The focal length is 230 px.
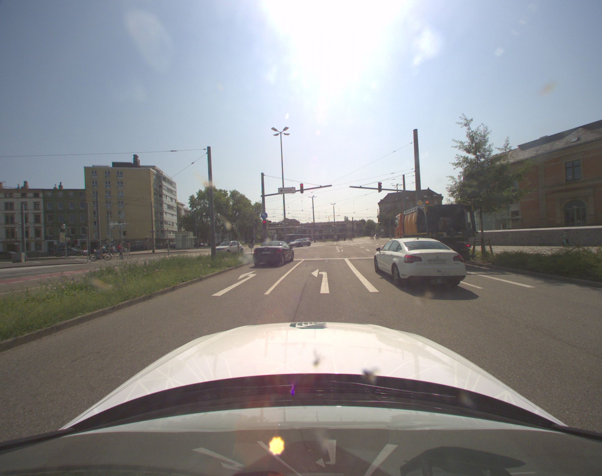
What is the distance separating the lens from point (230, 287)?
7091 millimetres

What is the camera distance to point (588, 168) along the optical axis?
2638 cm

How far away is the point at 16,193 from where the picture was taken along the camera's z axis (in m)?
56.7

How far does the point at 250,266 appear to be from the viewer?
41.2 feet

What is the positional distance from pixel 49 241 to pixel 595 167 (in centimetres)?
10511

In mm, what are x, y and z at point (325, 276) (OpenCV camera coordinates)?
(783, 1537, 8929)

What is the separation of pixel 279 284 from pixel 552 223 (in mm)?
39605

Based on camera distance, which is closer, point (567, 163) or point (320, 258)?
point (320, 258)

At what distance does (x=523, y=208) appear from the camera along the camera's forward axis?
3240cm

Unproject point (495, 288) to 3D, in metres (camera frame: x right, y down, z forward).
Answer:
(5.26, 1.42, 6.23)

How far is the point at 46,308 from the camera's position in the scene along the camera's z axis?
12.7ft

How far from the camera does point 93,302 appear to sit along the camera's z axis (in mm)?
4735

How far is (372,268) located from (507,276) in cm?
483

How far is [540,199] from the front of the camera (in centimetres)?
3073

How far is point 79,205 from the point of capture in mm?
59822

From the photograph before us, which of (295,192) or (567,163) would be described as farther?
(567,163)

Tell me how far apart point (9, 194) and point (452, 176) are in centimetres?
9385

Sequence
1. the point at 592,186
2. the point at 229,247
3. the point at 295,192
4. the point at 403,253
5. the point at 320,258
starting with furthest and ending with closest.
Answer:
the point at 592,186 > the point at 229,247 > the point at 295,192 > the point at 320,258 > the point at 403,253

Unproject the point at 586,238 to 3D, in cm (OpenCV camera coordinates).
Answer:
(1925, 13, 1540)

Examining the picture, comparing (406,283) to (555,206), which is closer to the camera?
(406,283)

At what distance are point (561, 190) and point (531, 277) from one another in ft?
108

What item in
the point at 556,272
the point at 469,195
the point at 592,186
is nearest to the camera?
the point at 556,272

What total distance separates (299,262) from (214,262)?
5023 mm
